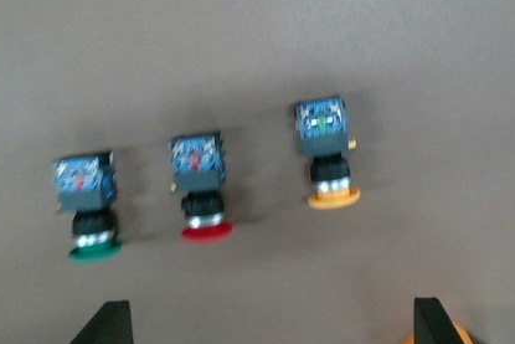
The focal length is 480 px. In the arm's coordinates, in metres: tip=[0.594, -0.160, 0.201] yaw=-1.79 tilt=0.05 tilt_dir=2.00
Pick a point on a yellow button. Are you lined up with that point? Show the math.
Yellow button: pixel (326, 158)
Going straight down, the gripper lands at: (298, 168)
Gap right in the image: about 0.022 m
Gap up in the image: about 0.012 m
Image right, in the arm's axes = (cos(yaw), sin(yaw)) = (cos(-1.79), sin(-1.79)) = (-0.217, -0.976)
Image up, in the arm's axes = (-sin(yaw), cos(yaw)) = (0.976, -0.217)
Move = gap right * image right + gap up * image up = 0.022 * (-0.217, -0.976) + 0.012 * (0.976, -0.217) = (0.007, -0.024) m
New position = tip + move = (0.594, -0.160) + (0.007, -0.024) = (0.601, -0.184) m
Distance to move = sqrt(0.007^2 + (-0.024)^2) = 0.025 m
Lined up (within 0.02 m)? 0.025 >= 0.02, so no
